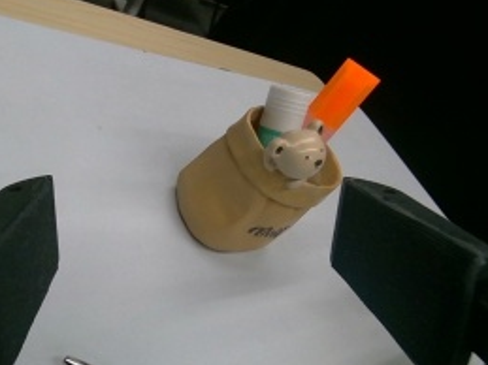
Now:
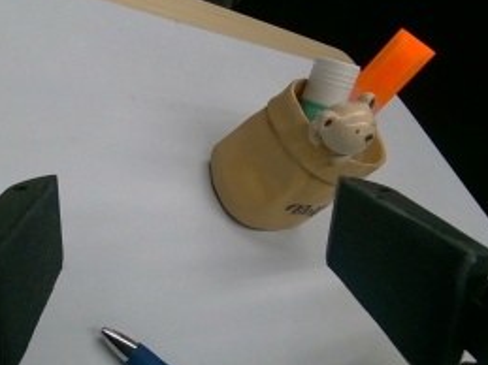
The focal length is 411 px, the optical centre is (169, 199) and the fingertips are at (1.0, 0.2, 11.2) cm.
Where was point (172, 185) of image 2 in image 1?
[137, 211]
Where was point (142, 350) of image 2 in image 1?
out of view
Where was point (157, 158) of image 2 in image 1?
[123, 186]
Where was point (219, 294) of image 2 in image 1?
[185, 317]
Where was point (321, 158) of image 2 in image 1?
[276, 183]
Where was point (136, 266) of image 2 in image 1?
[101, 293]
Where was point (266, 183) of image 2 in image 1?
[227, 207]
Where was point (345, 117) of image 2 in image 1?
[295, 144]
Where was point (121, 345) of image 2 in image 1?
out of view
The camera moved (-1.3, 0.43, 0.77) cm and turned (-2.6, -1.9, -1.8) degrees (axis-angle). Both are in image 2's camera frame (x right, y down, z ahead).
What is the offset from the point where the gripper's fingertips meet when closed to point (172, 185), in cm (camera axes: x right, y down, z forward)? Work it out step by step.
Same point in image 1: (137, 211)
Lens distortion: small
Without the rotation = (137, 211) rotated by (2.6, 1.9, 1.8) degrees = (151, 192)
Parallax in x = 151 - 172 = -21 px
Pixels from centre = 151 - 169 = -18 px
Depth = (focal length * move right - pixels from centre * move ahead) / parallax = (411 * (-1.3) - (-18) * 0.77) / (-21) = (-534.3 - (-13.86)) / (-21) = -520.44 / (-21) = 24.8 cm
Right of the camera = (x - centre x) * depth / focal length = (172 - 169) * 24.8 / 411 = 0.2 cm
Down from the camera = (y - centre y) * depth / focal length = (185 - 199) * 24.8 / 411 = -0.8 cm
Offset = (right, down, depth) - fingertips = (0.2, -0.8, 24.8) - (1.0, 0.2, 11.2) = (-0.8, -1.0, 13.6) cm
Would the fingertips close on that exact spot? no
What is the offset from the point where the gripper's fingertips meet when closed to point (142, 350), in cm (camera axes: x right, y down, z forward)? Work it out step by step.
Same point in image 1: out of view, so can't triangulate
Estimated depth ≈ 17.5 cm
Right of the camera = (x - centre x) * depth / focal length = (142 - 169) * 17.5 / 411 = -1.1 cm
Down from the camera = (y - centre y) * depth / focal length = (350 - 199) * 17.5 / 411 = 6.4 cm
Offset = (right, down, depth) - fingertips = (-1.1, 6.4, 17.5) - (1.0, 0.2, 11.2) = (-2.1, 6.2, 6.3) cm
Would the fingertips close on that exact spot? no
